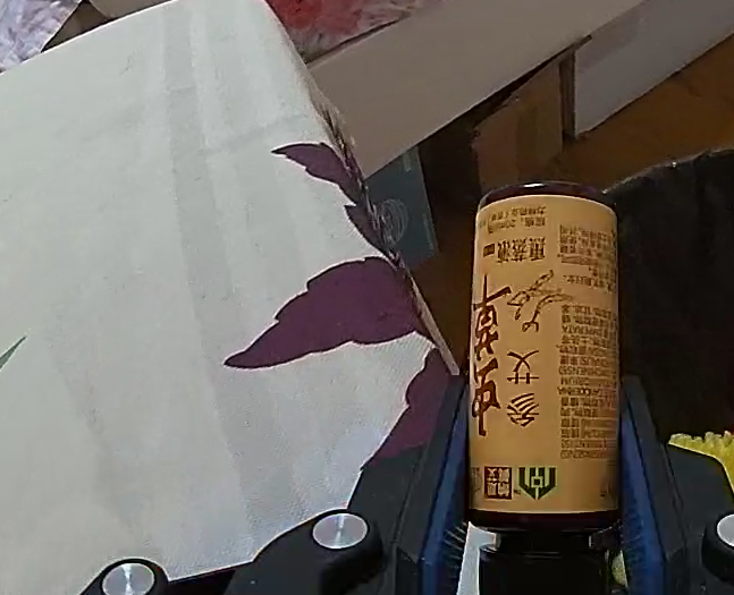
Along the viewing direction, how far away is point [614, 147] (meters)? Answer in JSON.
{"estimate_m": 1.089}
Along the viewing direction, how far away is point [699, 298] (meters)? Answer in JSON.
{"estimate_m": 0.279}
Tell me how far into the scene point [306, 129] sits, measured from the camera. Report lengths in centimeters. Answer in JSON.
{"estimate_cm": 22.8}
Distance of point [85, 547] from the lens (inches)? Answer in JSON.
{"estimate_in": 5.7}
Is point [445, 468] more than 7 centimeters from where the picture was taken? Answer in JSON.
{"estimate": true}
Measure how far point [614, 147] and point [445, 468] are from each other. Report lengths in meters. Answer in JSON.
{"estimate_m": 1.105}
